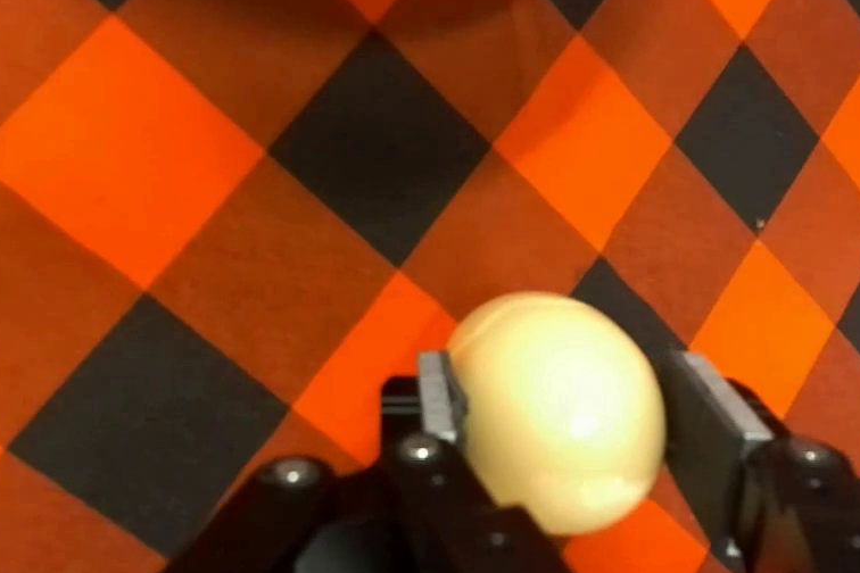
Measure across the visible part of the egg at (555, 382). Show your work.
True size ≈ 4.8 cm
Edges: (539, 292), (583, 533)
Apparent size = √((583 - 539)² + (533 - 292)²) = 245 px
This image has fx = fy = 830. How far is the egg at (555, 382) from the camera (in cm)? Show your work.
Distance from the camera = focal length × true size / apparent size = 830 × 4.8 / 245 = 16.3 cm
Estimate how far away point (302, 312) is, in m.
0.183
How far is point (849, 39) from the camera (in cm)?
25.6
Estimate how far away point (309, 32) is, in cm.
18.5
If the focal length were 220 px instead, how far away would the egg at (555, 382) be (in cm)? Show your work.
Distance from the camera = focal length × true size / apparent size = 220 × 4.8 / 245 = 4.3 cm
